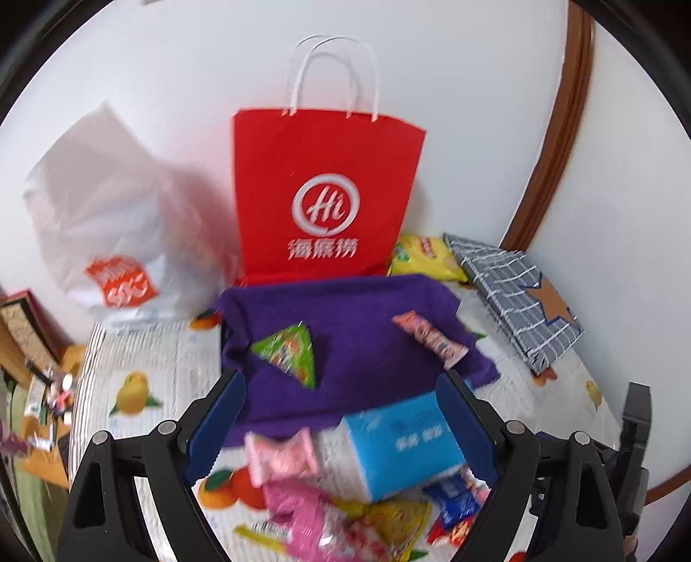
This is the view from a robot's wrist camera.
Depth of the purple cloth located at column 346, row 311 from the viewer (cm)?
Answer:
40.2 cm
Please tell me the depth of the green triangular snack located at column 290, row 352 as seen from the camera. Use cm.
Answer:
28.5 cm
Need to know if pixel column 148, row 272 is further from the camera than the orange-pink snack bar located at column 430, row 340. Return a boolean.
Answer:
false
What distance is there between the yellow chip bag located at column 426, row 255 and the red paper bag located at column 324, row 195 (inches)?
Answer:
9.9 in
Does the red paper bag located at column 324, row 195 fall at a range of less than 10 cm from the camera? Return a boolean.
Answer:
false
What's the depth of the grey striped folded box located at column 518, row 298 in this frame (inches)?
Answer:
18.4 in
